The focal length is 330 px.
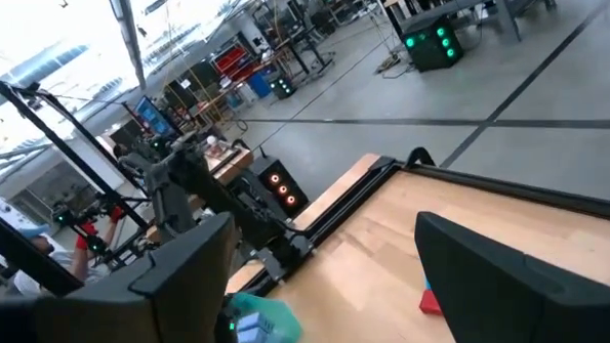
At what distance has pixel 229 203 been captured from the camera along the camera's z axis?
2.203ft

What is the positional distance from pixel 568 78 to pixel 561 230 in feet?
7.60

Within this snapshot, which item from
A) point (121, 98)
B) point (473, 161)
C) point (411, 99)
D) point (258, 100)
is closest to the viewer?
point (473, 161)

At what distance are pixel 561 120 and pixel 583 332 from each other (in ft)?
7.94

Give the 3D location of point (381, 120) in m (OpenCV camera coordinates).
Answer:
(0.798, -0.534, 3.482)

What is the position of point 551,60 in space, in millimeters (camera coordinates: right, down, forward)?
(1846, -831, 2514)

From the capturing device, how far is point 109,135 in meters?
4.87

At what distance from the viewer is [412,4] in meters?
3.66

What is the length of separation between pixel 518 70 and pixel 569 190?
1520 mm

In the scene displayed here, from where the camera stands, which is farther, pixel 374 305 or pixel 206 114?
pixel 206 114

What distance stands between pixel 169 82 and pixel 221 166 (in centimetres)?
372.4

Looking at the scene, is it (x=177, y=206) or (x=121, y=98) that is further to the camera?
(x=121, y=98)

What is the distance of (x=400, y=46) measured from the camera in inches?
188.65

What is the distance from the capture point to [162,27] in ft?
16.31

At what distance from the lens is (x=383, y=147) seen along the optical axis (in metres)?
2.97

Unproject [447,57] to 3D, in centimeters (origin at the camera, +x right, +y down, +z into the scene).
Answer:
(149.2, -119.3, 350.3)

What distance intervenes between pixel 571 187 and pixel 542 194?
4.363 feet

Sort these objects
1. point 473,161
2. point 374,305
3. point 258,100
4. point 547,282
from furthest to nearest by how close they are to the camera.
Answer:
point 258,100, point 473,161, point 374,305, point 547,282

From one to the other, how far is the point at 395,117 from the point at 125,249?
102.76 inches

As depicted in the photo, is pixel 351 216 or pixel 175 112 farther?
pixel 175 112

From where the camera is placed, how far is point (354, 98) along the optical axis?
178.62 inches

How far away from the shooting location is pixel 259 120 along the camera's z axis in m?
5.96

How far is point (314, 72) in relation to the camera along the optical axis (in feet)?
21.13
